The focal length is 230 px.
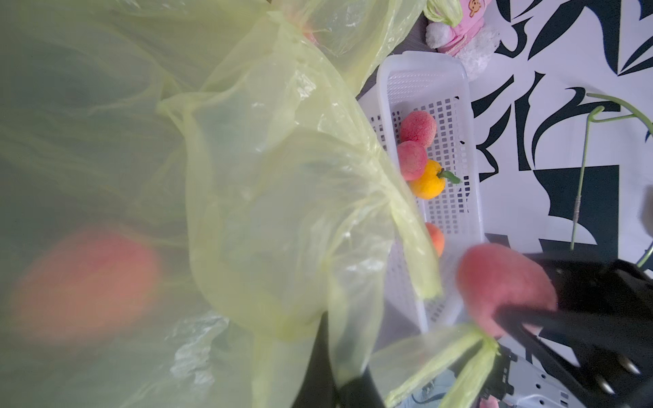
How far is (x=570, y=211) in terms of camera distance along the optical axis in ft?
1.75

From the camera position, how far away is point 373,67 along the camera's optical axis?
0.642 ft

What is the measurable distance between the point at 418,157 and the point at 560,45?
461mm

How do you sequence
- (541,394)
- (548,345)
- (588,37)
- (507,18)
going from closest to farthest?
(548,345) → (541,394) → (588,37) → (507,18)

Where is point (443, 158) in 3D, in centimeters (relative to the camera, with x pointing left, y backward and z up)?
(-21.3, -44.1, 6.7)

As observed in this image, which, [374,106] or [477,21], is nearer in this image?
[374,106]

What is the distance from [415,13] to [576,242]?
2.171 feet

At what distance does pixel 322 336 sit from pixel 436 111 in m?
0.44

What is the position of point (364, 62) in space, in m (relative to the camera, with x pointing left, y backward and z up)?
(-0.026, -0.189, 0.104)

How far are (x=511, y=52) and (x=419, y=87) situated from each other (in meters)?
0.39

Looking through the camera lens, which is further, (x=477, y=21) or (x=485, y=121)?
(x=485, y=121)

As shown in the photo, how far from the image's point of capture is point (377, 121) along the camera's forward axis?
24.0cm

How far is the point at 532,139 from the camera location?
0.56 meters

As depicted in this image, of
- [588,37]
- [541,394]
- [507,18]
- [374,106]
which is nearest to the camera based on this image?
[374,106]

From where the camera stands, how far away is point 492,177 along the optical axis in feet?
2.09

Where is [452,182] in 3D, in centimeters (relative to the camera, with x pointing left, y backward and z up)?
(-23.4, -44.7, 2.5)

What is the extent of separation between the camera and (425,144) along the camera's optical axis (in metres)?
0.39

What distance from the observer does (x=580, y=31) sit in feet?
1.55

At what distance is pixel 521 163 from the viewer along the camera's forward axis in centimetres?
58.5

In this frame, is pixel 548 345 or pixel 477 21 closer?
pixel 548 345

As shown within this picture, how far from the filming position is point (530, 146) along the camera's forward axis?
1.858ft

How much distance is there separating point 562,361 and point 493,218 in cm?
59.4

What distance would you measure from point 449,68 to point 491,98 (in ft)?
1.17
